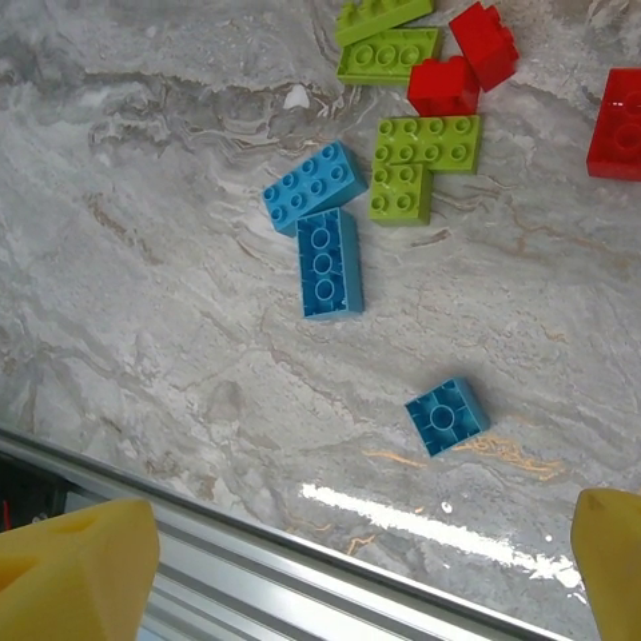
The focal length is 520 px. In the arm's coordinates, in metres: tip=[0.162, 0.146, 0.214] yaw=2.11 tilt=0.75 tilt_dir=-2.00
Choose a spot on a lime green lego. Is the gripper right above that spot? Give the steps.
Lime green lego: at (381, 59)
Spot straight below the gripper: (545, 439)
Offset right in the picture: about -0.078 m
Offset up in the picture: about 0.233 m
Picture right, in the arm's axes = (cos(yaw), sin(yaw)) = (cos(2.11), sin(2.11)) = (-0.513, 0.858)
Picture up, in the arm's axes = (-sin(yaw), cos(yaw)) = (-0.858, -0.513)
Move = offset right * picture right + offset up * picture up = -0.078 * (-0.513, 0.858) + 0.233 * (-0.858, -0.513) = (-0.160, -0.186) m
Target = tip + move = (0.162, 0.146) + (-0.160, -0.186) = (0.002, -0.040) m
Distance to move = sqrt((-0.160)^2 + (-0.186)^2) = 0.245 m
Lined up (within 0.02 m)? 0.245 >= 0.02, so no
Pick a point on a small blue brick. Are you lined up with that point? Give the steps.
Small blue brick: at (327, 180)
Spot straight below the gripper: (545, 439)
Offset right in the picture: about -0.114 m
Offset up in the picture: about 0.158 m
Picture right, in the arm's axes = (cos(yaw), sin(yaw)) = (cos(2.11), sin(2.11)) = (-0.513, 0.858)
Picture up, in the arm's axes = (-sin(yaw), cos(yaw)) = (-0.858, -0.513)
Move = offset right * picture right + offset up * picture up = -0.114 * (-0.513, 0.858) + 0.158 * (-0.858, -0.513) = (-0.077, -0.179) m
Target = tip + move = (0.162, 0.146) + (-0.077, -0.179) = (0.085, -0.033) m
Distance to move = sqrt((-0.077)^2 + (-0.179)^2) = 0.195 m
Lined up (within 0.02 m)? 0.195 >= 0.02, so no
